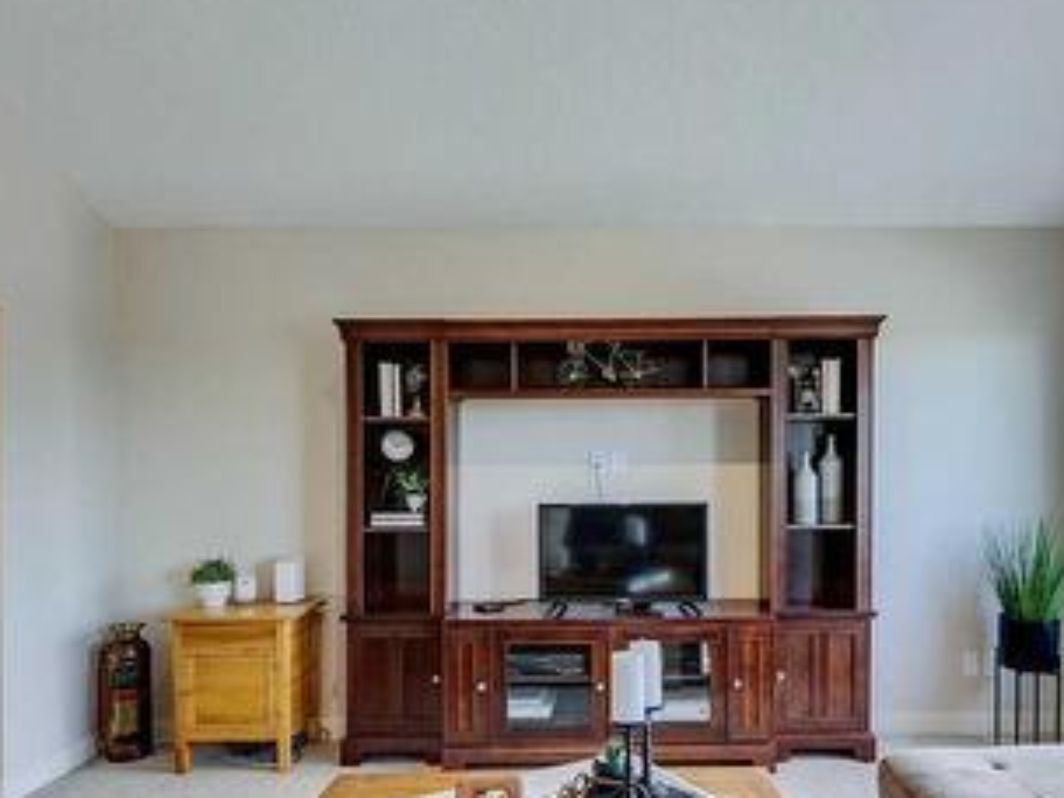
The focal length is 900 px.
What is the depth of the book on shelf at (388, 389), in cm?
410.9
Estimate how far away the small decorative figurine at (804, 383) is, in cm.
418.4
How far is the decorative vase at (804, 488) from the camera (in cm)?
414.1
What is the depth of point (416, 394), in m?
4.160
